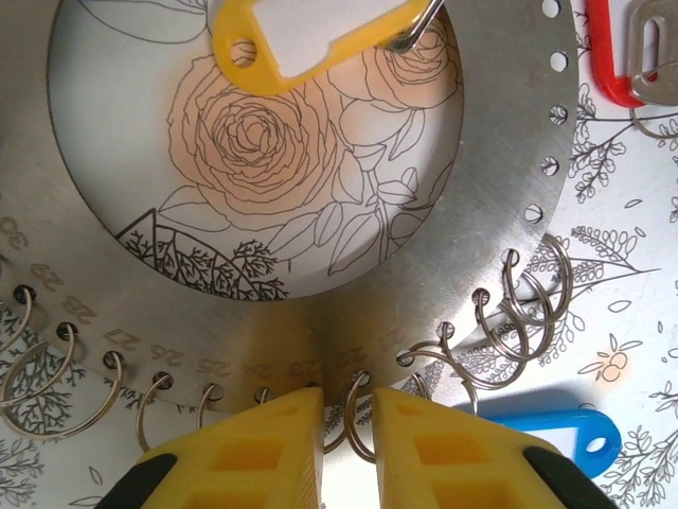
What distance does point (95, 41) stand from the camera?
86mm

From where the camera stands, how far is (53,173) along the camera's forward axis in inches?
3.47

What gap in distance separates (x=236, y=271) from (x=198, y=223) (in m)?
0.014

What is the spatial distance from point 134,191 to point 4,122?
28 mm

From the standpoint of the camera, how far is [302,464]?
0.061m

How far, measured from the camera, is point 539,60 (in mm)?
93

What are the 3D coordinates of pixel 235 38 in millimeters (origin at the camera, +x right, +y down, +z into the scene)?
(-23, -46, 88)

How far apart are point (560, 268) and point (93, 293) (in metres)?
0.114

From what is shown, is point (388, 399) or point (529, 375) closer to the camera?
point (388, 399)

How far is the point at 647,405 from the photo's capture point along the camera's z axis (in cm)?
11.5

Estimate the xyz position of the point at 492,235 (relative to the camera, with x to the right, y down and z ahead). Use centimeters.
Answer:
(3.6, -0.5, 9.9)

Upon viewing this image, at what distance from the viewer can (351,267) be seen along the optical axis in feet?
0.326

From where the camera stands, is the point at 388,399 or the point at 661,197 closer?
the point at 388,399

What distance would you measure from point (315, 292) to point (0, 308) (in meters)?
0.070

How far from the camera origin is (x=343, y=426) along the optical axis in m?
0.103

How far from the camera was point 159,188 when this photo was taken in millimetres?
92
